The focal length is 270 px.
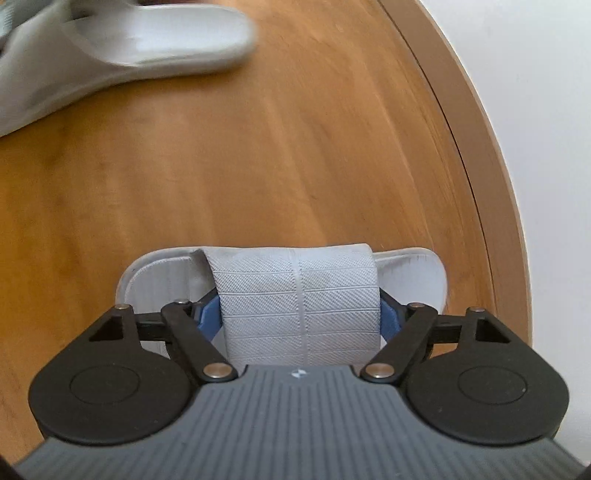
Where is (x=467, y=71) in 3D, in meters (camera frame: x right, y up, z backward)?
(0.229, 0.210, -0.278)

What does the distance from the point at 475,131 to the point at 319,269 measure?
30.6 cm

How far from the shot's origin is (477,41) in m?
0.248

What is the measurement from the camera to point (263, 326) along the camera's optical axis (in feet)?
0.375

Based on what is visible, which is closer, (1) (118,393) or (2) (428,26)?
(1) (118,393)

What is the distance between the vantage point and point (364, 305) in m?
0.117

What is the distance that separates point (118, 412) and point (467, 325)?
9.8 cm

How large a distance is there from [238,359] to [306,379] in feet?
0.231

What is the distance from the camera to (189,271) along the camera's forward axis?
14.4cm

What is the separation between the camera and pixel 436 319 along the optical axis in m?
0.082

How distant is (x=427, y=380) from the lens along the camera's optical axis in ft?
0.167

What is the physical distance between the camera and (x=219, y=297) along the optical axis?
0.370 ft

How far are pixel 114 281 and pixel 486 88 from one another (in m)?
0.445

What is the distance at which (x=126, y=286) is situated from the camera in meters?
0.139

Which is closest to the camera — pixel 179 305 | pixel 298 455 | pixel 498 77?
pixel 298 455

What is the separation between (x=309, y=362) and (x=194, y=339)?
0.067m

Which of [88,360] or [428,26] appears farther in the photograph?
[428,26]

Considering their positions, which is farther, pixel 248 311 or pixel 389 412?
pixel 248 311

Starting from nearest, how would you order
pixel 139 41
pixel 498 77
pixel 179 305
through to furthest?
pixel 179 305
pixel 139 41
pixel 498 77

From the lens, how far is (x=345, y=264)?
0.121 metres

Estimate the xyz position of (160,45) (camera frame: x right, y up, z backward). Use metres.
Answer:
(-0.109, 0.141, -0.160)

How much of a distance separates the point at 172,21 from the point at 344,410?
268mm

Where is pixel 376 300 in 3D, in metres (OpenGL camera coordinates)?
(0.035, -0.033, -0.117)
